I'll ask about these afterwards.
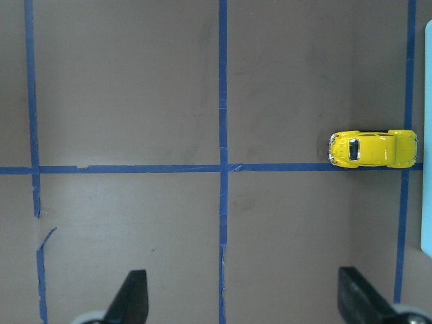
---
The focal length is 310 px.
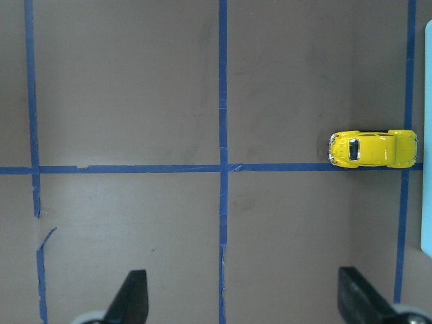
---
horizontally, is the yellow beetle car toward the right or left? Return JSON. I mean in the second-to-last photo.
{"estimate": "right"}
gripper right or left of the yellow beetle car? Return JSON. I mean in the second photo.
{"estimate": "left"}
